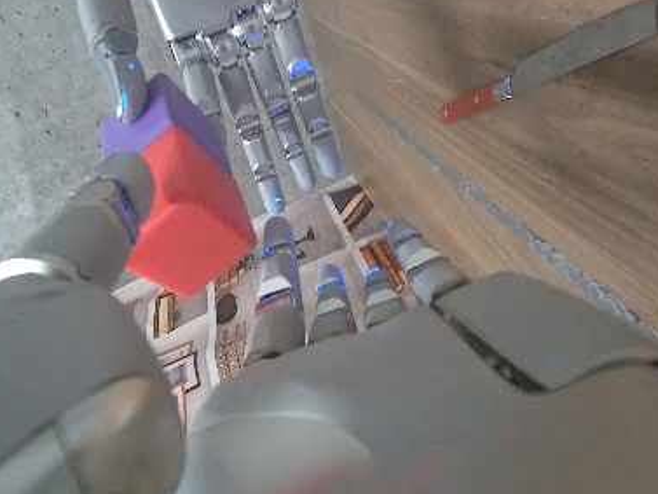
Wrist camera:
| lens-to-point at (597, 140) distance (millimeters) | 213 |
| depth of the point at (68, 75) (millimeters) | 694 |
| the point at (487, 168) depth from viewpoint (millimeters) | 330 |
